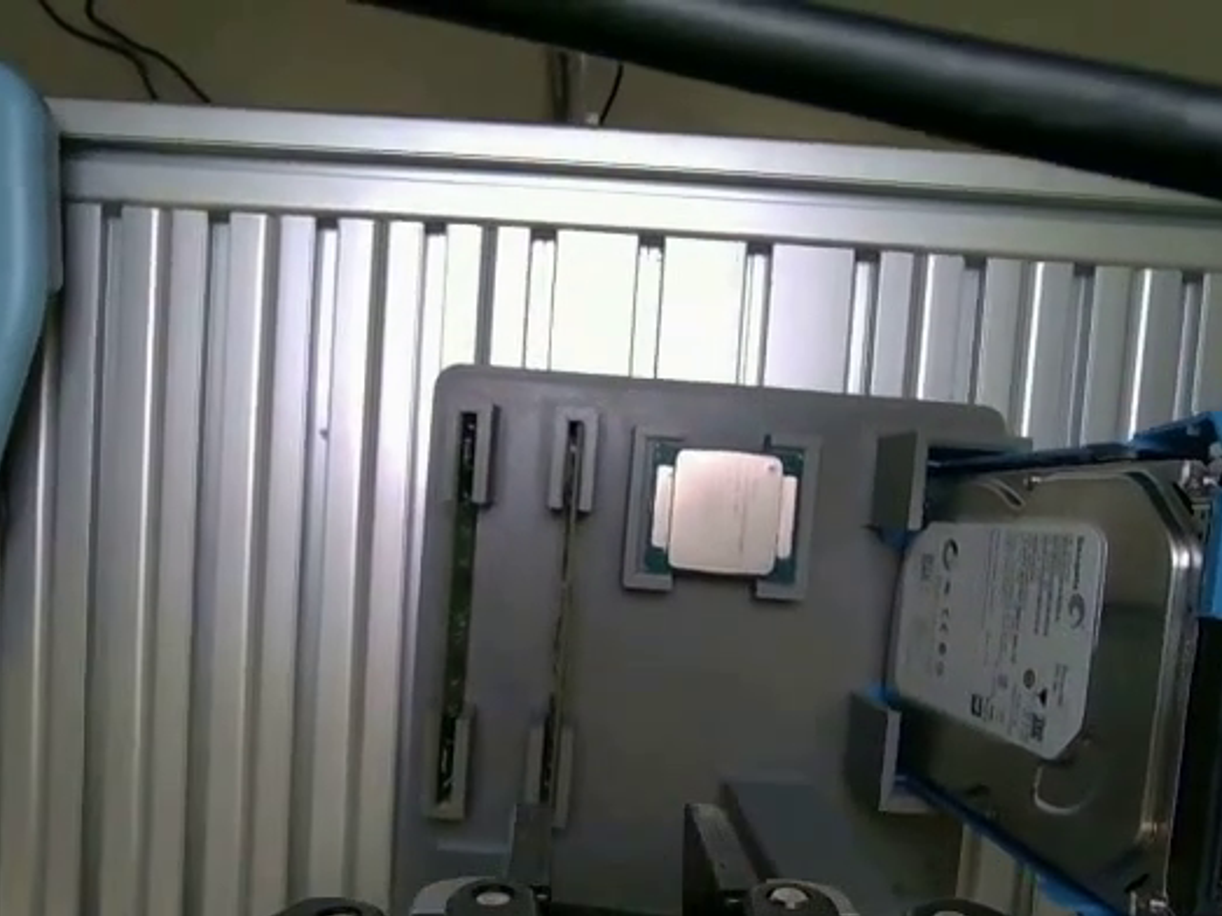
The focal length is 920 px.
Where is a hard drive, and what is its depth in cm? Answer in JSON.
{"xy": [1073, 699], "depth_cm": 21.9}
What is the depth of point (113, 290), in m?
0.343
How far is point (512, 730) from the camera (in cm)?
33.7
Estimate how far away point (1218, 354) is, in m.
0.338
